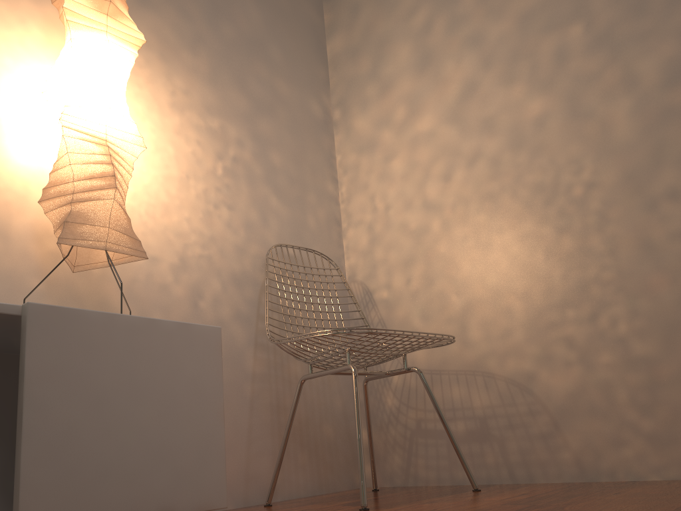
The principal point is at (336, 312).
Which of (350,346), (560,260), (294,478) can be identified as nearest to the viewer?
(350,346)

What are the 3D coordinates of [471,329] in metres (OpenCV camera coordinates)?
(0.48, 0.06, 2.06)

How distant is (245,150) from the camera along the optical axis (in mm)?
2164

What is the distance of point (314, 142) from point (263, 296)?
2.64 ft

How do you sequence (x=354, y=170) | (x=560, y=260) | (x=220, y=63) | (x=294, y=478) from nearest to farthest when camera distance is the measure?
(x=560, y=260), (x=294, y=478), (x=220, y=63), (x=354, y=170)

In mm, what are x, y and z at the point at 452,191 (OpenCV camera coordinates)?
(433, -448, 2183)

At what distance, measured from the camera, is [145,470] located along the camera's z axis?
1.11 metres

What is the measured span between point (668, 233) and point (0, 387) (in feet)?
5.87

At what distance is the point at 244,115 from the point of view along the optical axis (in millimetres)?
2202

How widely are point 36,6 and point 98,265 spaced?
2.61ft

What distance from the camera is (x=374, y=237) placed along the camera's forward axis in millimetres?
2401

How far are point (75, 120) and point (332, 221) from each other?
4.13ft

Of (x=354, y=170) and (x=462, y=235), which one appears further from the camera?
(x=354, y=170)

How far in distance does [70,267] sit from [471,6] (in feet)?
5.75

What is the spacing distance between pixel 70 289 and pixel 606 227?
1.57 metres

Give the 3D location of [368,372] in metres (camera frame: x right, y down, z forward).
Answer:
(0.10, 0.19, 1.87)

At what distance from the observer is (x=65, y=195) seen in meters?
1.37

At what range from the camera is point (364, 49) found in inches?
101

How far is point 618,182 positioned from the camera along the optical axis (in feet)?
5.89

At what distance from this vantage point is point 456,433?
2.05 metres

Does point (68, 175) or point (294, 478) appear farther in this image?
point (294, 478)

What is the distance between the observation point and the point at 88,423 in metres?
1.05
